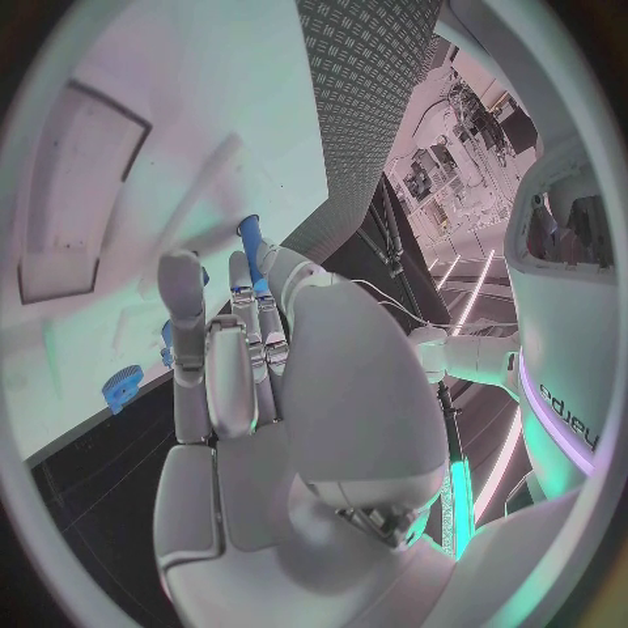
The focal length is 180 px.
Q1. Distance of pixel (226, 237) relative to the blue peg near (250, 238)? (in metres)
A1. 0.023 metres

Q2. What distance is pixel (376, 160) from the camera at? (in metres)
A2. 0.201 metres

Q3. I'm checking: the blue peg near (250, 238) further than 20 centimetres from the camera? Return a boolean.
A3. false

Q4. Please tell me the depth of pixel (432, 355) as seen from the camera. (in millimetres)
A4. 386 millimetres

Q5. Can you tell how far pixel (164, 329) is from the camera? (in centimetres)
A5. 14.7 centimetres

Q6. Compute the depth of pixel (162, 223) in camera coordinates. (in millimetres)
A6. 71 millimetres

